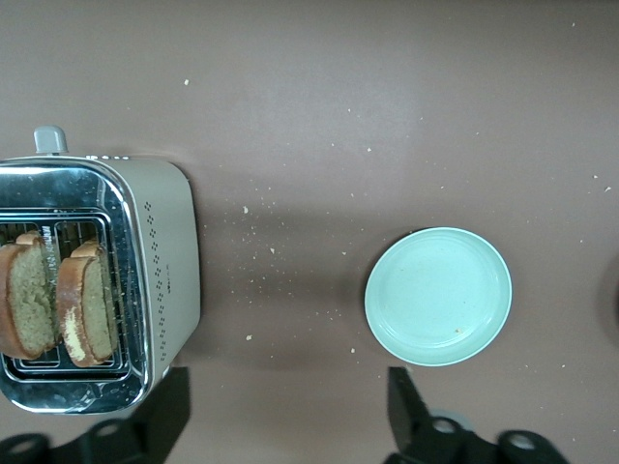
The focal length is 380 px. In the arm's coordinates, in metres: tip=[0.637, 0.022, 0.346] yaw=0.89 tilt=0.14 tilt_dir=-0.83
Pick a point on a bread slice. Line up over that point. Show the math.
Bread slice: at (29, 323)
Going straight down, the gripper lands at: (310, 224)
Gap right in the picture ≈ -0.233 m
Gap up in the picture ≈ -0.041 m
Picture right, in the arm's axes = (cos(yaw), sin(yaw)) = (cos(0.89), sin(0.89)) = (0.629, 0.777)
Picture up, in the arm's axes = (-sin(yaw), cos(yaw)) = (-0.777, 0.629)
Move = gap right * picture right + gap up * picture up = -0.233 * (0.629, 0.777) + (-0.041) * (-0.777, 0.629) = (-0.115, -0.207) m
Goal = tip + move = (0.637, 0.022) + (-0.115, -0.207) = (0.522, -0.185) m
Length of the move = sqrt((-0.115)^2 + (-0.207)^2) = 0.237 m
Lined up before moving (within 0.02 m)? 0.237 >= 0.02, so no
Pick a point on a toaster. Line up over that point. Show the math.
Toaster: at (132, 203)
Going straight down, the gripper lands at: (310, 224)
Gap right in the picture ≈ -0.151 m
Gap up in the picture ≈ 0.055 m
Picture right, in the arm's axes = (cos(yaw), sin(yaw)) = (cos(0.89), sin(0.89)) = (0.629, 0.777)
Picture up, in the arm's axes = (-sin(yaw), cos(yaw)) = (-0.777, 0.629)
Move = gap right * picture right + gap up * picture up = -0.151 * (0.629, 0.777) + 0.055 * (-0.777, 0.629) = (-0.138, -0.083) m
Goal = tip + move = (0.637, 0.022) + (-0.138, -0.083) = (0.499, -0.061) m
Length of the move = sqrt((-0.138)^2 + (-0.083)^2) = 0.161 m
Lined up before moving (within 0.02 m)? 0.161 >= 0.02, so no
